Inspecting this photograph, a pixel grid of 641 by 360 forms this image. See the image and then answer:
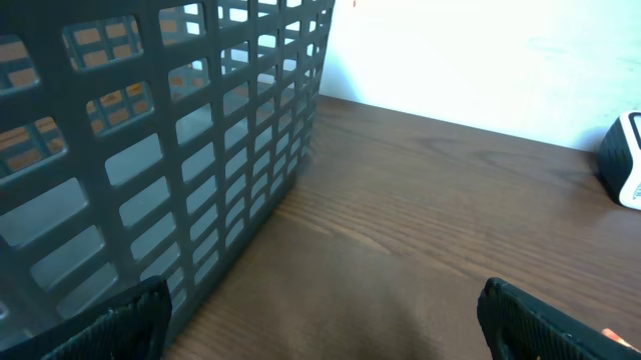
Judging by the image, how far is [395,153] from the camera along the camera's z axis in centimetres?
48.6

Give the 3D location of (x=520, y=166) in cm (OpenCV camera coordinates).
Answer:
(29.4, -2.1, 48.1)

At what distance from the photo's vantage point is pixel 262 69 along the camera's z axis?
0.207m

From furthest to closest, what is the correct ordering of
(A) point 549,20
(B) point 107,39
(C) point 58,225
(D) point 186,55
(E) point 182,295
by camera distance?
(A) point 549,20 > (B) point 107,39 > (E) point 182,295 > (D) point 186,55 > (C) point 58,225

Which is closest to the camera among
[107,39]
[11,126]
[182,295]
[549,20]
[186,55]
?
[11,126]

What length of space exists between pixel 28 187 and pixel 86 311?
49mm

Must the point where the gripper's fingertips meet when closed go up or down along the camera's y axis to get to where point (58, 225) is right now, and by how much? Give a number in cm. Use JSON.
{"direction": "up", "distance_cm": 1.9}

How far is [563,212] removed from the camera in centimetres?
39.9

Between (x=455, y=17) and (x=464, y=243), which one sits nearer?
(x=464, y=243)

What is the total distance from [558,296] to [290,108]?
296mm

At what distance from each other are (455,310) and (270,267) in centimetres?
16.6

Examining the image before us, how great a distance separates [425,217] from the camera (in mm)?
373

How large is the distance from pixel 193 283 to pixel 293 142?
160mm

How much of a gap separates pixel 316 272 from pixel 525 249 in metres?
0.225

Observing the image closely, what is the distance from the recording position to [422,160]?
0.475 m

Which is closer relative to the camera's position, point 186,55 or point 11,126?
point 11,126

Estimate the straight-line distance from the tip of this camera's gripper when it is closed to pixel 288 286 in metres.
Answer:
0.200

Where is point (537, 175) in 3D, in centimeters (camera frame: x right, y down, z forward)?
(30.8, -0.8, 46.4)

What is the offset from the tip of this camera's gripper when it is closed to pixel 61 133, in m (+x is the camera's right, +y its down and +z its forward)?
(-0.079, -0.048, 0.003)

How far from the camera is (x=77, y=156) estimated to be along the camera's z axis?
106mm

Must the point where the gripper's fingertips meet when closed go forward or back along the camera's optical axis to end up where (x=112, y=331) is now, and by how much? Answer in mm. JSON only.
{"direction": "back", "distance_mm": 21}

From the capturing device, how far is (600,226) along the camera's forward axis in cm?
38.2

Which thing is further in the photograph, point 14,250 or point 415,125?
point 415,125

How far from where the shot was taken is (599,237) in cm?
36.5

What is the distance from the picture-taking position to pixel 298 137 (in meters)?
0.330

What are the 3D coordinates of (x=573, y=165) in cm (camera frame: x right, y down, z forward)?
(38.6, -2.4, 49.5)

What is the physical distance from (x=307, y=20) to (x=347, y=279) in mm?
220
